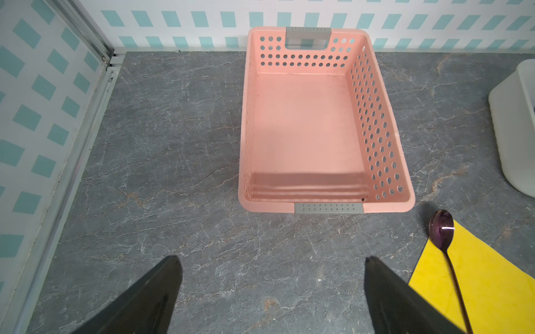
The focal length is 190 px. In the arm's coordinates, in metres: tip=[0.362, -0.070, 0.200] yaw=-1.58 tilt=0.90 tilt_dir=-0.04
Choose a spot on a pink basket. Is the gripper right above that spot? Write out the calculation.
Pink basket: at (376, 121)
Where the gripper would land: (265, 259)
Error right in the image ~ 0.175 m
Error up in the image ~ 0.183 m
Image right, in the arm's axes = (cos(yaw), sin(yaw)) = (cos(-1.58), sin(-1.58)) = (-0.009, -1.000)
Image up, in the arm's axes = (-sin(yaw), cos(yaw)) = (1.000, -0.009)
Move = error right * image right + error up * image up = 0.175 * (-0.009, -1.000) + 0.183 * (1.000, -0.009) = (0.181, -0.177) m
Target = tip + move = (0.362, -0.070) + (0.181, -0.177) = (0.543, -0.247) m
Distance to move = sqrt(0.181**2 + (-0.177)**2) = 0.253 m
Lined up (within 0.02 m)? 0.253 >= 0.02, so no
